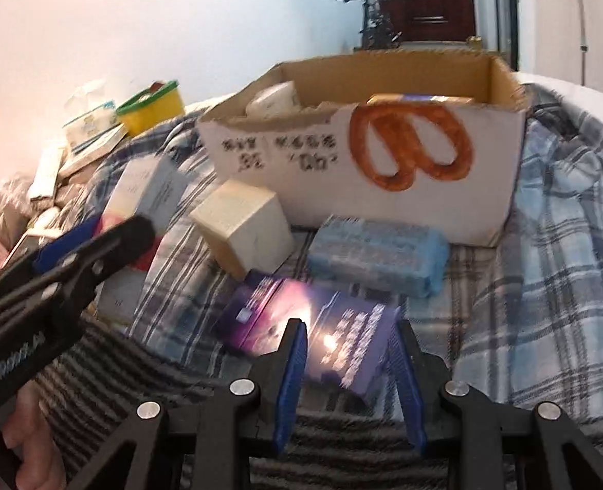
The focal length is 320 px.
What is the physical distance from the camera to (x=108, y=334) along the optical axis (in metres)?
0.178

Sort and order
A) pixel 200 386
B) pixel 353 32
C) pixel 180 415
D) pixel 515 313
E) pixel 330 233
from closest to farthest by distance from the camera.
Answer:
pixel 180 415, pixel 515 313, pixel 200 386, pixel 330 233, pixel 353 32

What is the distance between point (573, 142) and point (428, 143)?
190mm

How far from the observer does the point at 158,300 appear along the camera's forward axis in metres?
0.232

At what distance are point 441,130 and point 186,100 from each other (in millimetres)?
1047

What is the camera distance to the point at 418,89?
23.7 cm

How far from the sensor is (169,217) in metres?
0.154

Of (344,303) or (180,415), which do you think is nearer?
(180,415)

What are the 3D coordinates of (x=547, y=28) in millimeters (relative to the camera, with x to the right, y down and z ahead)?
(1018, -965, 804)

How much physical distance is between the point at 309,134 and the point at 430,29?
13.515 ft

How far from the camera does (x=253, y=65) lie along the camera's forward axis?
124.9 centimetres

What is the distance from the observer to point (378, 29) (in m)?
1.891

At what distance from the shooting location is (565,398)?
3.67 inches

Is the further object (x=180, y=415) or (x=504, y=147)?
(x=504, y=147)

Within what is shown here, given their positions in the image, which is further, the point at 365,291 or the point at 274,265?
the point at 274,265

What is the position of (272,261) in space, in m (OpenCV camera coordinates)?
(-0.019, 0.011, 0.208)

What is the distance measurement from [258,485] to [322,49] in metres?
2.234

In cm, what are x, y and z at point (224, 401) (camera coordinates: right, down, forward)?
(-2.0, 3.9, 7.1)

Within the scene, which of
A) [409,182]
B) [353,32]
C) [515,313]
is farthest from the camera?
[353,32]

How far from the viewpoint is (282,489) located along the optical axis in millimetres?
103

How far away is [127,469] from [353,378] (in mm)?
106

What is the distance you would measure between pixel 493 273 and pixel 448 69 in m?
0.178

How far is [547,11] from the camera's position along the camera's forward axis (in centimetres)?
74.6
